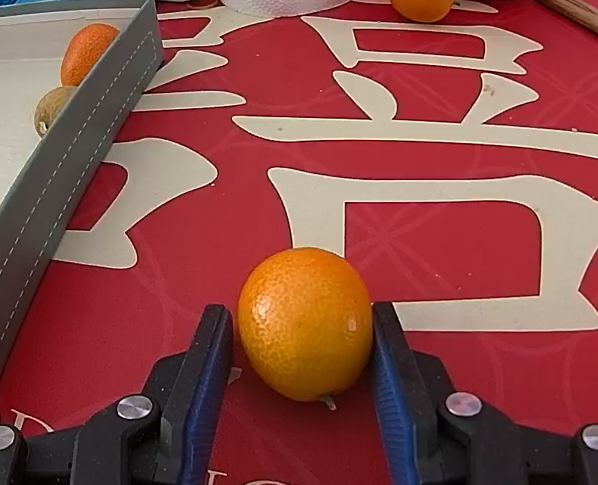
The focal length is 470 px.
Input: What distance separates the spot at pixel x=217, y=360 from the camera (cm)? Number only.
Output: 10
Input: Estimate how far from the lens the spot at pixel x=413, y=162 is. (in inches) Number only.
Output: 7
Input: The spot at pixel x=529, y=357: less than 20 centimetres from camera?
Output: Yes.
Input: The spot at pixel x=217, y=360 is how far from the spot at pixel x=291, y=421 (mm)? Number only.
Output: 31
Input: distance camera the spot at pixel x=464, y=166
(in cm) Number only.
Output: 17
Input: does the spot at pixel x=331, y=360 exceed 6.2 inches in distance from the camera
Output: No.
